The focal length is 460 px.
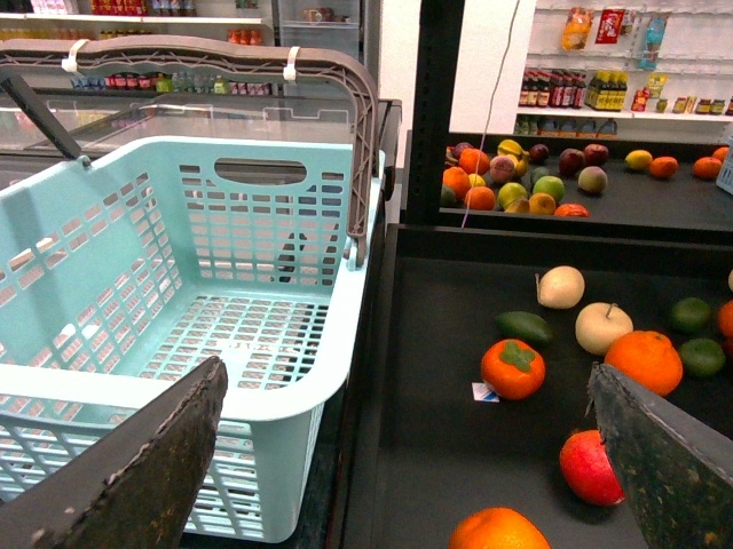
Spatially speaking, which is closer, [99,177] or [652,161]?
[99,177]

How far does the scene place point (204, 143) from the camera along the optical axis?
1.644 ft

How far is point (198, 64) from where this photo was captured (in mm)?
282

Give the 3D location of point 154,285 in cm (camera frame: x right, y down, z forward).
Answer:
(-22.7, 0.7, 48.8)

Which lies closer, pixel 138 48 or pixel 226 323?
pixel 138 48

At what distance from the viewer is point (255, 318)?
1.734 feet

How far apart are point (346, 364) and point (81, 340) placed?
0.957 ft

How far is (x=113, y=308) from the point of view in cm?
42.5

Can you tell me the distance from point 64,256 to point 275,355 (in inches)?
8.25

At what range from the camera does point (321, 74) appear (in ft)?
0.912

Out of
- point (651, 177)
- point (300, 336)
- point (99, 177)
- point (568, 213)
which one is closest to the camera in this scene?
point (99, 177)

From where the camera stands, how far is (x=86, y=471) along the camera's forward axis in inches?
2.57

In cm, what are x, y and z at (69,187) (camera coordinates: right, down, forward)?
(-24.1, -7.5, 36.8)

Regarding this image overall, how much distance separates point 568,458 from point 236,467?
1.352ft

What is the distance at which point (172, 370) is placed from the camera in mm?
455

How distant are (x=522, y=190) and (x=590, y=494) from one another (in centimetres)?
86.6

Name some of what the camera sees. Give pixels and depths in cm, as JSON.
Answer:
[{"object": "pale blue basket", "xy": [230, 297], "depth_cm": 56.0}]

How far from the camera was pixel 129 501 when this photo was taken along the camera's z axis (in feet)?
0.218
